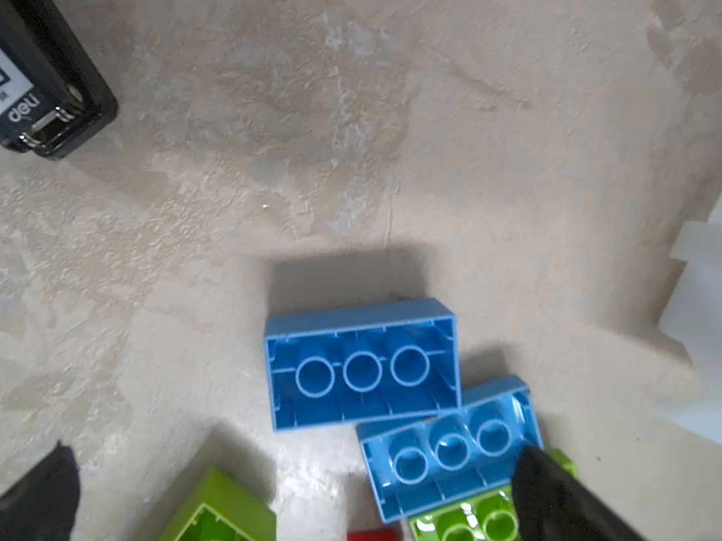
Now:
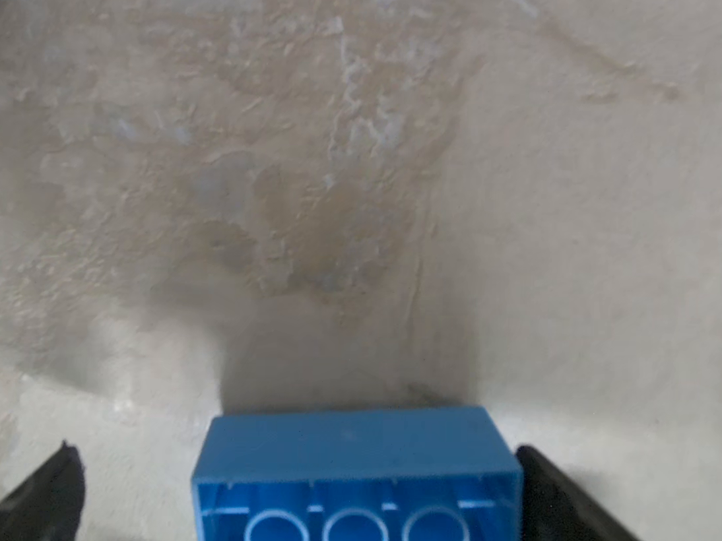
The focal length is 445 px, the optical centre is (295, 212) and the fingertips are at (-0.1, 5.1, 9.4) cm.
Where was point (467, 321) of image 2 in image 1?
[421, 247]
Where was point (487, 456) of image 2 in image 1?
[437, 312]
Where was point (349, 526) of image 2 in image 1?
[358, 364]
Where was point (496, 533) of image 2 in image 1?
[443, 363]
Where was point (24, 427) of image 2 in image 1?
[133, 340]
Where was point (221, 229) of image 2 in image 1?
[268, 196]
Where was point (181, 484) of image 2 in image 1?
[244, 368]
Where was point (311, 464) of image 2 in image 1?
[335, 324]
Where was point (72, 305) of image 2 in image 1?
[170, 251]
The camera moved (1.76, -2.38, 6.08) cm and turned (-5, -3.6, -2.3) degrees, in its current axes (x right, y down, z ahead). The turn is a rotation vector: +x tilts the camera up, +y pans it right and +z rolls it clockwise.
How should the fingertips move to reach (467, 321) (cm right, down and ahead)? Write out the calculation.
In image 1: (421, 247)
Lens distortion: small
Without the rotation = (421, 247) rotated by (5, 3.6, 2.3) degrees = (451, 214)
Shift in y = 214 - 321 = -107 px
Pixels from centre = 214 - 212 = 2 px
Depth = (focal length · move down - pixels from centre · move ahead) / shift = (445 · (-2.38) - 2 · 6.08) / (-107) = (-1059.1 - 12.16) / (-107) = -1071.26 / (-107) = 10.0 cm
Right of the camera ≈ 3.9 cm
Down from the camera ≈ 2.3 cm
Offset = (right, down, depth) - fingertips = (3.9, 2.3, 10.0) - (-0.1, 5.1, 9.4) = (4.0, -2.8, 0.6) cm
Would the fingertips close on that exact spot? no
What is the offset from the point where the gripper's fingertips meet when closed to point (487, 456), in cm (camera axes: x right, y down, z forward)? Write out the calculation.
In image 1: (437, 312)
Lens distortion: small
Without the rotation = (437, 312) rotated by (5, 3.6, 2.3) degrees = (462, 280)
Shift in y = 280 - 456 = -176 px
Pixels from centre = 280 - 212 = 68 px
Depth = (focal length · move down - pixels from centre · move ahead) / shift = (445 · (-2.38) - 68 · 6.08) / (-176) = (-1059.1 - 413.44) / (-176) = -1472.54 / (-176) = 8.4 cm
Right of the camera ≈ 3.6 cm
Down from the camera ≈ 4.3 cm
Offset = (right, down, depth) - fingertips = (3.6, 4.3, 8.4) - (-0.1, 5.1, 9.4) = (3.7, -0.8, -1.0) cm
Would the fingertips close on that exact spot? maybe
